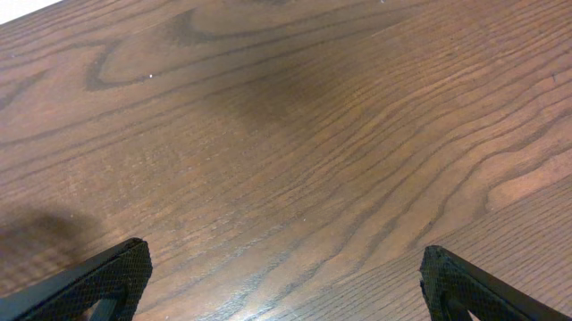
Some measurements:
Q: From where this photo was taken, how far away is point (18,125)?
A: It's 10.4 inches away.
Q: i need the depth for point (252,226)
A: Depth: 9.8 inches.
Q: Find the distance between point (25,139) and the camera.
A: It's about 10.3 inches away.
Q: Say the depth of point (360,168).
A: 10.1 inches or so.
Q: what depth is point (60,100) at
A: Its depth is about 10.5 inches.
